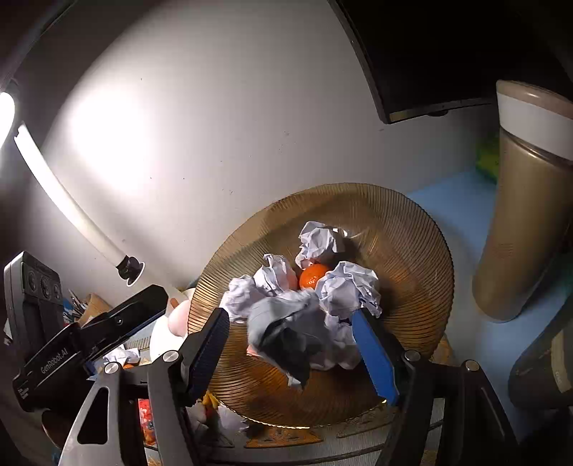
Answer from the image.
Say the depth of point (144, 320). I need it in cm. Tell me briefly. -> Somewhere near 11.8 cm.
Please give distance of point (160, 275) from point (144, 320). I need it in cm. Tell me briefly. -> Close to 28.1 cm.
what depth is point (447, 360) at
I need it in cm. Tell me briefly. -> Depth: 14.6 cm.
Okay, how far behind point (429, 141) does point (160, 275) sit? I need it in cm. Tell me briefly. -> Around 11.0 cm deeper.
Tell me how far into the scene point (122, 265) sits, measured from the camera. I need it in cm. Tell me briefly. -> Estimated at 24.6 cm.
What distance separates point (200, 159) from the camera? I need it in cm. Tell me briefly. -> Somewhere near 24.3 cm.
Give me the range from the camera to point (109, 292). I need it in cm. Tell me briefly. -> The depth is 37.7 cm.
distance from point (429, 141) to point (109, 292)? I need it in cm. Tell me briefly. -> ~68.4 cm
